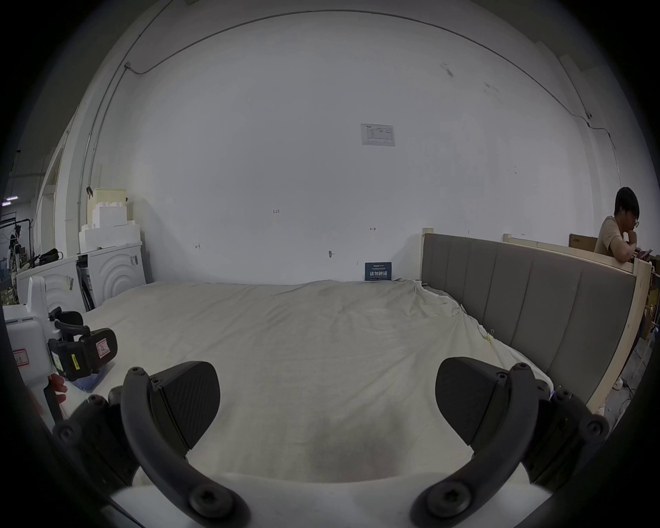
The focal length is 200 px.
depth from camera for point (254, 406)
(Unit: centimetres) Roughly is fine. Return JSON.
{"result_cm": 32}

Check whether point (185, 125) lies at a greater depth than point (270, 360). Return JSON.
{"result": true}

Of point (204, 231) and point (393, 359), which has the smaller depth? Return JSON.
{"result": "point (393, 359)"}

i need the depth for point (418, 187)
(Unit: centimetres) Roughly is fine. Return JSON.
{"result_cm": 114}

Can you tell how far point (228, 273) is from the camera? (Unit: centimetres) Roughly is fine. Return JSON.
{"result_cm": 126}

